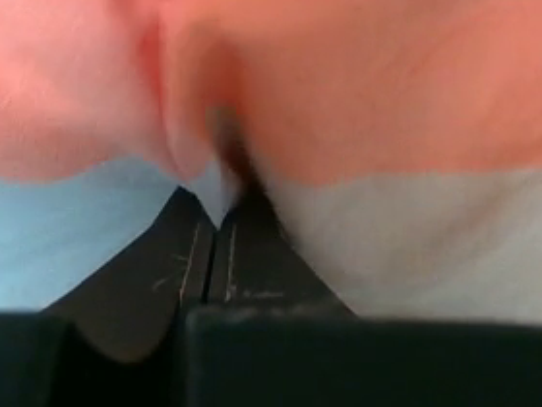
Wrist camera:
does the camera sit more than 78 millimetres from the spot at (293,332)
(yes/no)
no
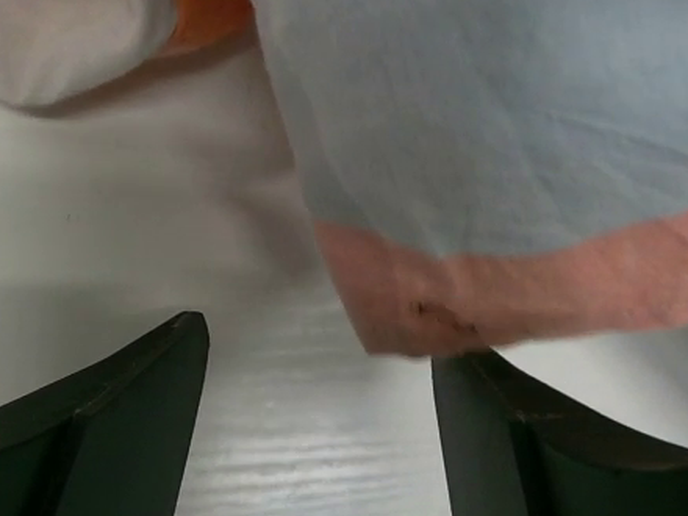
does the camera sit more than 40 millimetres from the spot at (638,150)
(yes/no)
yes
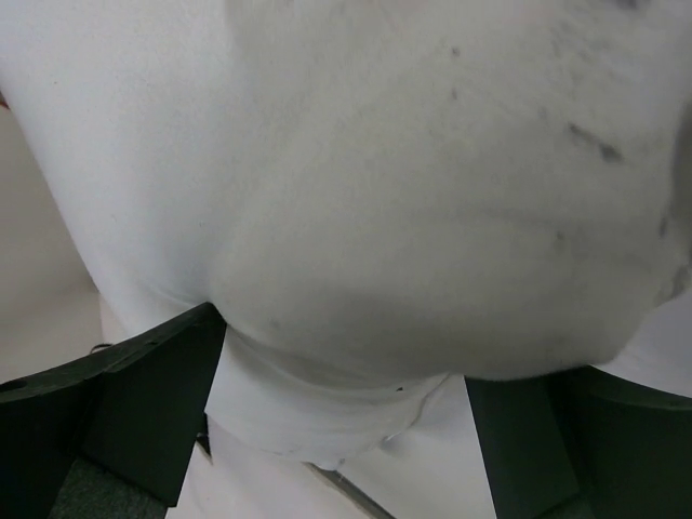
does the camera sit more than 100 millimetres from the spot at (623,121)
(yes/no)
no
